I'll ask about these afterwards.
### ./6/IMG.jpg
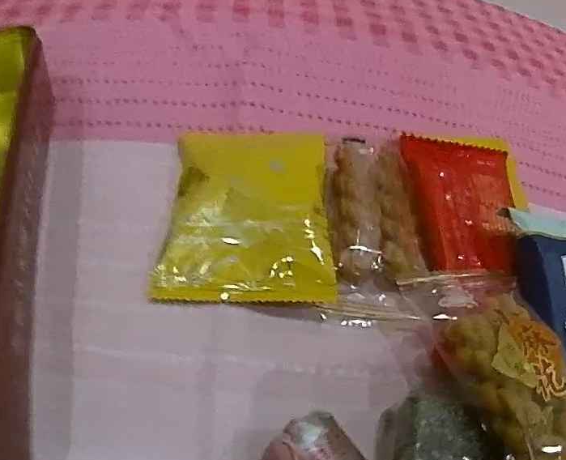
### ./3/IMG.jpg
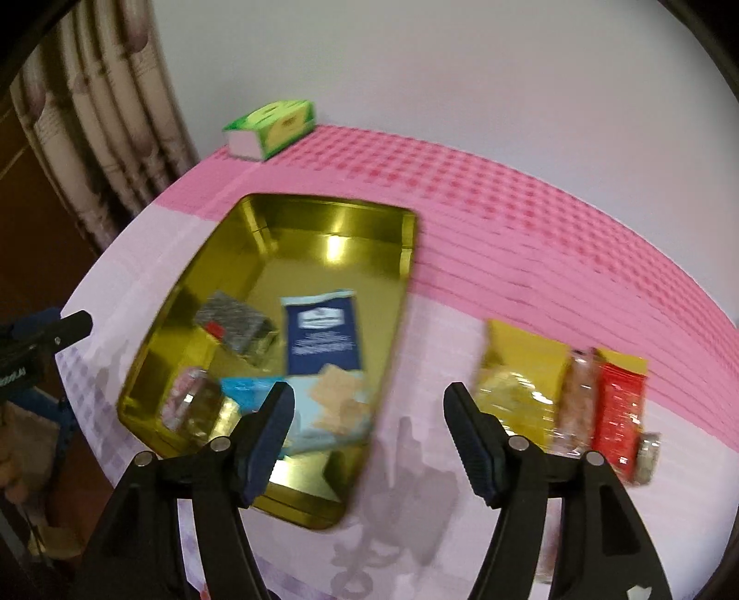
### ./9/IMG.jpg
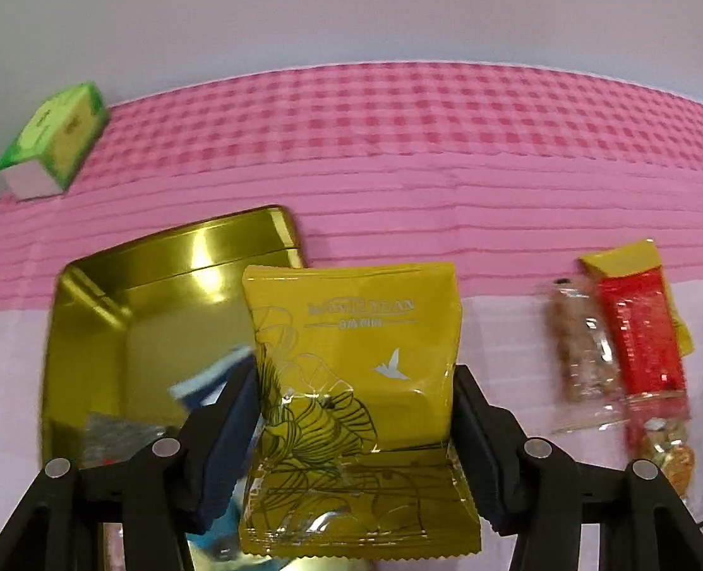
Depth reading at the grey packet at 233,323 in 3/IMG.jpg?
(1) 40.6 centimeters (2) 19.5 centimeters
2

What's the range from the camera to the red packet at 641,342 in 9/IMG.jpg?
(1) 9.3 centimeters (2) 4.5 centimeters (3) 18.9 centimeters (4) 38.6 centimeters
3

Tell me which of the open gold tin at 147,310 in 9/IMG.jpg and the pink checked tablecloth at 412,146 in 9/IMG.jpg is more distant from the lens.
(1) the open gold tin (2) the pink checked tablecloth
2

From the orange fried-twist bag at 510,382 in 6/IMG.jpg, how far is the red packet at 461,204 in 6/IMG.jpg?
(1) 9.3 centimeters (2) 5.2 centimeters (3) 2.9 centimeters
1

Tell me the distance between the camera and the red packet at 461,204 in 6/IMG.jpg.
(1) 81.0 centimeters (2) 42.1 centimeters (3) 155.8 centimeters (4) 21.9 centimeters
4

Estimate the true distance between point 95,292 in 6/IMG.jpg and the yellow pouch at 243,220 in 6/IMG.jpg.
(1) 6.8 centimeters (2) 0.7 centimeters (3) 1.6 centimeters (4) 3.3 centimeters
1

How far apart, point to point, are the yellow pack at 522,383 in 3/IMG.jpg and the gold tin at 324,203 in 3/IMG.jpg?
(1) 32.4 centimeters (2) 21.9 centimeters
2

